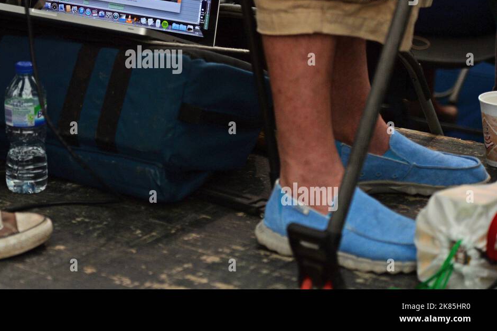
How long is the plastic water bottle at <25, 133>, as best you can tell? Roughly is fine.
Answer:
around 0.2 m
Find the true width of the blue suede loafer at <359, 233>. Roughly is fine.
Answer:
around 0.1 m
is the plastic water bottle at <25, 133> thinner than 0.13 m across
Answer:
yes
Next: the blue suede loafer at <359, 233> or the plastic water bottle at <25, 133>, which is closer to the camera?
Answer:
the blue suede loafer
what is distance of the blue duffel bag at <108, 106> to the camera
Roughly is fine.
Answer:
around 1.8 m
